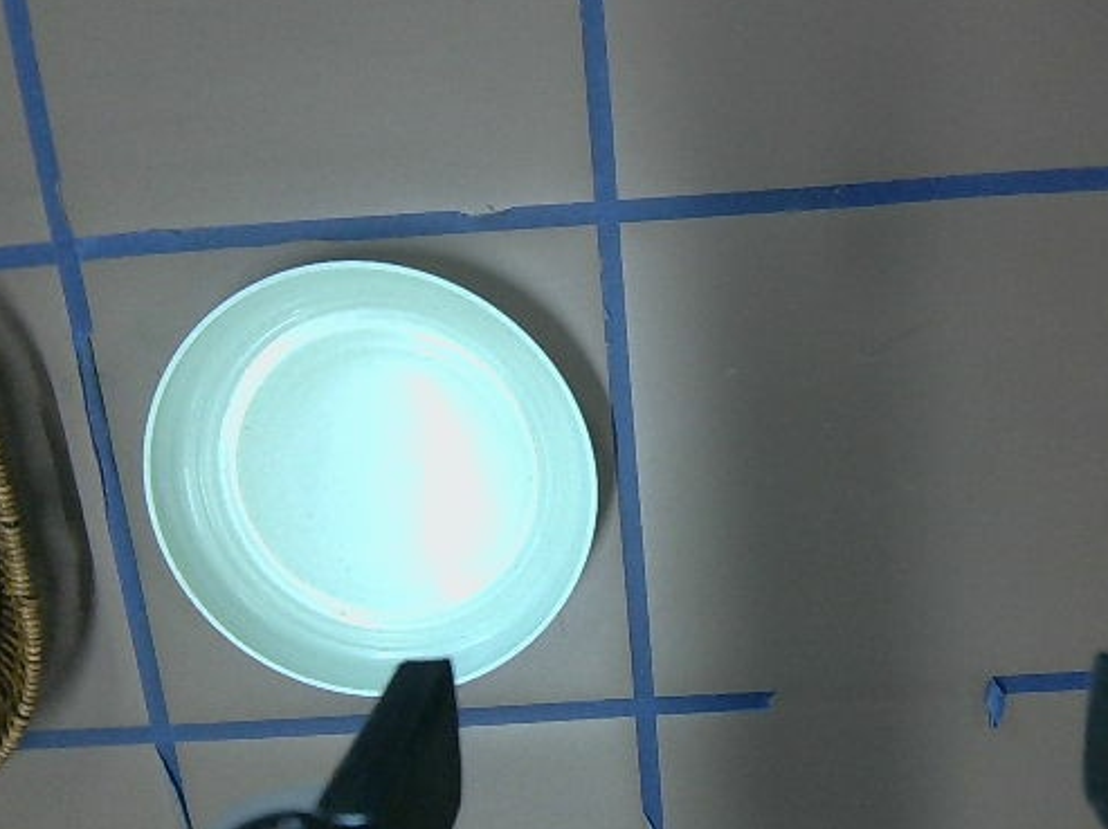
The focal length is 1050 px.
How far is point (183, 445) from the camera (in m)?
0.461
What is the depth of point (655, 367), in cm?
46.7
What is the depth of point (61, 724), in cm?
51.2
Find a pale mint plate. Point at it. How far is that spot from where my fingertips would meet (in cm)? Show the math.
Where the fingertips would meet: pixel (770, 686), depth ~ 15.9 cm
Pale mint plate: pixel (369, 470), depth ~ 47.4 cm
Ahead = object depth - fingertip depth = 47.4 - 15.9 = 31.5 cm
Right of the fingertips ~ -15.8 cm
Down from the fingertips ~ -2.1 cm
Total distance = sqrt(ahead**2 + right**2 + down**2) = sqrt(31.5**2 + (-15.8)**2 + (-2.1)**2) = 35.3 cm
